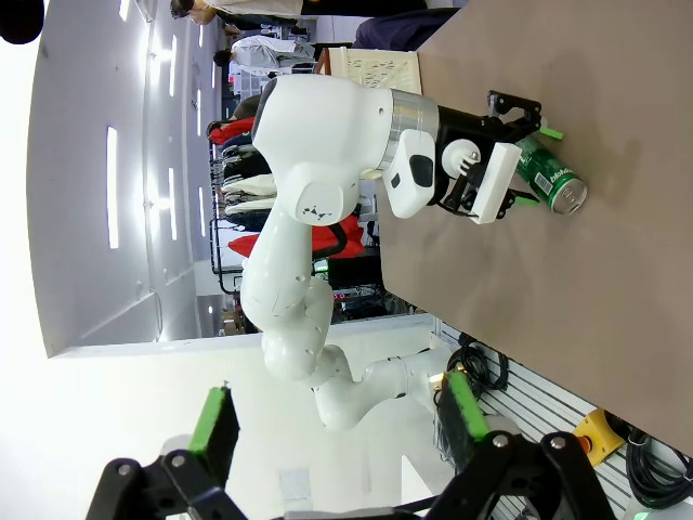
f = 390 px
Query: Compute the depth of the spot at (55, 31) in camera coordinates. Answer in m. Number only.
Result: 1.64
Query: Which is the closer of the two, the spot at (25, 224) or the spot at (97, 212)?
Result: spot at (25, 224)
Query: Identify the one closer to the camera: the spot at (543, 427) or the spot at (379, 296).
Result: spot at (543, 427)
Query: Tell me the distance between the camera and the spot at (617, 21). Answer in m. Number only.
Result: 0.27
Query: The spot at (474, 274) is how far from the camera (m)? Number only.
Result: 0.67
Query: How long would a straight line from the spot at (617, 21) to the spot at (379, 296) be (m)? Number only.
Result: 3.74
